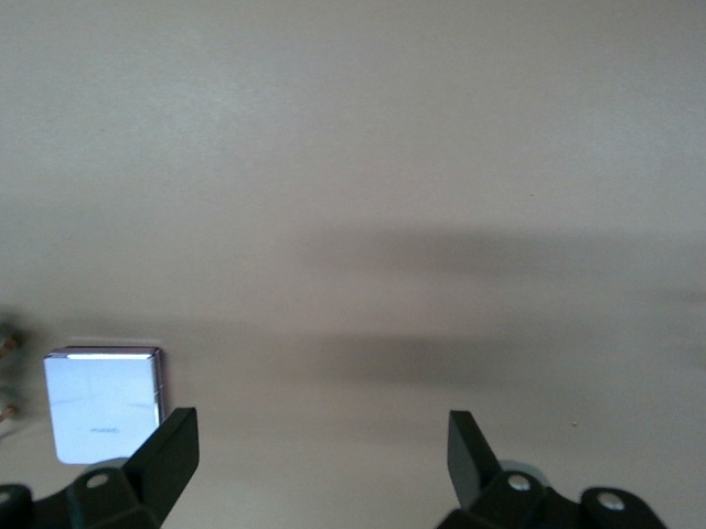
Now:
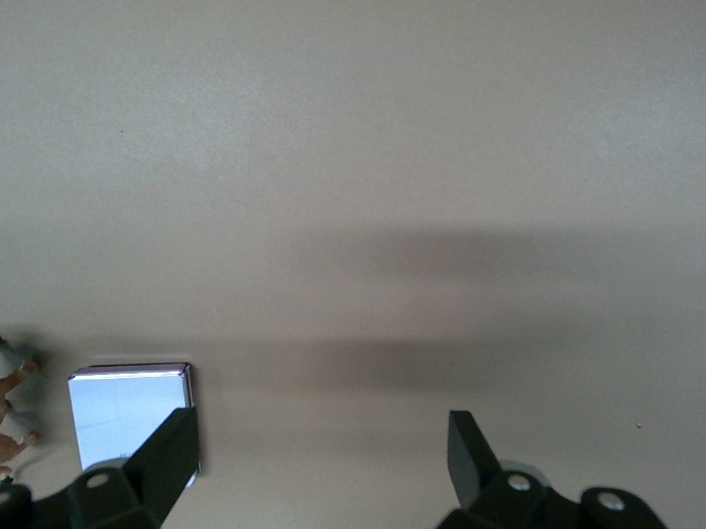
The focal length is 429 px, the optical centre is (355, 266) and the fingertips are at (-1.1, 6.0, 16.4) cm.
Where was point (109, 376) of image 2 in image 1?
[83, 357]
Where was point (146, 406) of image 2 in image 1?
[117, 386]
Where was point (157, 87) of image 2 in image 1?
[137, 90]
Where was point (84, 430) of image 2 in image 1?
[57, 405]
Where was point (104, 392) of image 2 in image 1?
[77, 372]
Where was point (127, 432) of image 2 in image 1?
[98, 409]
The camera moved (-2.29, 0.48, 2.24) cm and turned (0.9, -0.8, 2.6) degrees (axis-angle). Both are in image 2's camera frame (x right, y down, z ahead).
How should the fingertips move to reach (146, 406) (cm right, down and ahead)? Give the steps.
Same point in image 1: (117, 386)
Lens distortion: small
Without the rotation = (117, 386) rotated by (-0.9, 0.8, -2.6) degrees = (129, 403)
Shift in x = 129 − 146 = -17 px
Pixels from centre = 129 − 355 = -226 px
Depth = (focal length × move right − pixels from centre × move ahead) / shift = (429 × (-2.29) − (-226) × 2.24) / (-17) = (-982.41 − (-506.24)) / (-17) = -476.17 / (-17) = 28.0 cm
Right of the camera ≈ -13.8 cm
Down from the camera ≈ 9.3 cm
Offset = (right, down, depth) − fingertips = (-13.8, 9.3, 28.0) − (-1.1, 6.0, 16.4) = (-12.7, 3.3, 11.6) cm
Would closing now pinch that exact spot? no
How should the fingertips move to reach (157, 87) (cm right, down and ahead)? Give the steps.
Same point in image 1: (137, 90)
Lens distortion: small
Without the rotation = (137, 90) rotated by (-0.9, 0.8, -2.6) degrees = (138, 109)
Shift in y = 109 − 87 = 22 px
Pixels from centre = 109 − 266 = -157 px
Depth = (focal length × move down − pixels from centre × move ahead) / shift = (429 × 0.48 − (-157) × 2.24) / 22 = (205.92 − (-351.68)) / 22 = 557.6 / 22 = 25.3 cm
Right of the camera ≈ -11.9 cm
Down from the camera ≈ -10.7 cm
Offset = (right, down, depth) − fingertips = (-11.9, -10.7, 25.3) − (-1.1, 6.0, 16.4) = (-10.8, -16.7, 8.9) cm
Would closing now pinch that exact spot? no
